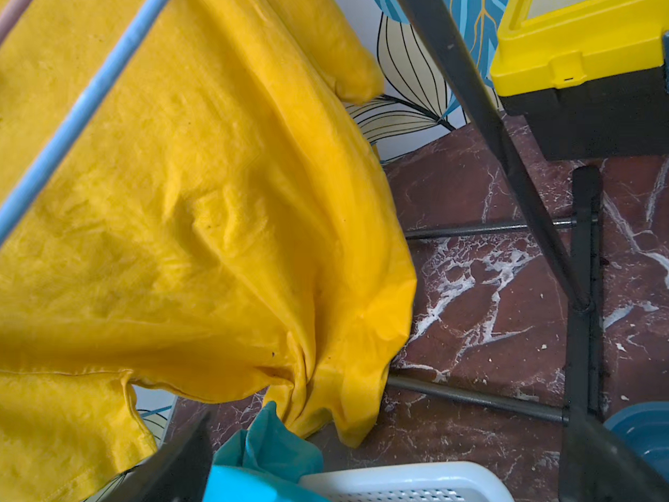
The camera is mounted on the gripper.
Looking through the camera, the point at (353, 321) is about 18 in away.
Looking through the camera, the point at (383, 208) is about 15 in away.
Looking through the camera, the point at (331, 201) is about 15 in away.
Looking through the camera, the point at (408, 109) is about 23 in away.
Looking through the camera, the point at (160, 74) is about 12 in away.
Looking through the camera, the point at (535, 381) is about 13 in away.
